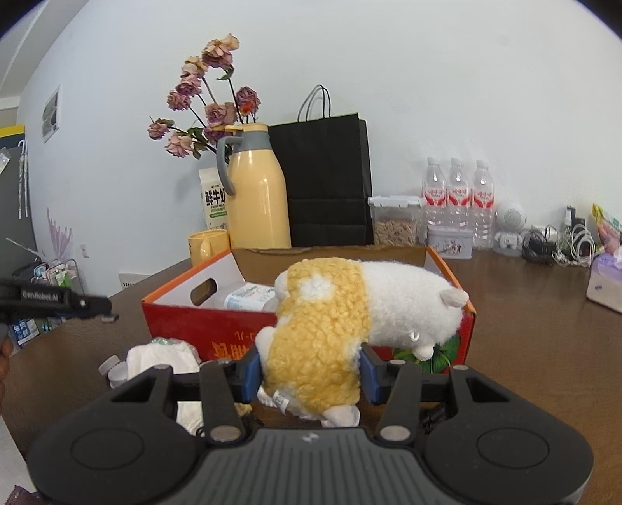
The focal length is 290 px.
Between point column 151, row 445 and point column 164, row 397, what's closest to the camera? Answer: point column 151, row 445
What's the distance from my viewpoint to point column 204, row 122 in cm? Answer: 82.1
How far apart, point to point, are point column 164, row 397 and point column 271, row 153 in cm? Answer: 60.3
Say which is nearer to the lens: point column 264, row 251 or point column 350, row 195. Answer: point column 264, row 251
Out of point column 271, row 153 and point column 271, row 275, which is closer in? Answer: point column 271, row 275
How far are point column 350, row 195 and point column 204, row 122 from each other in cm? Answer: 59.0
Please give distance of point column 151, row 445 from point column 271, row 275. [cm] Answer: 43.7
